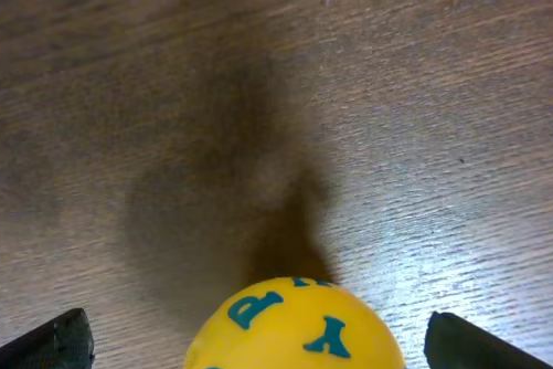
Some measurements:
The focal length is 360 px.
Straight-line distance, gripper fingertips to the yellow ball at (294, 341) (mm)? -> Roughly 13 millimetres.
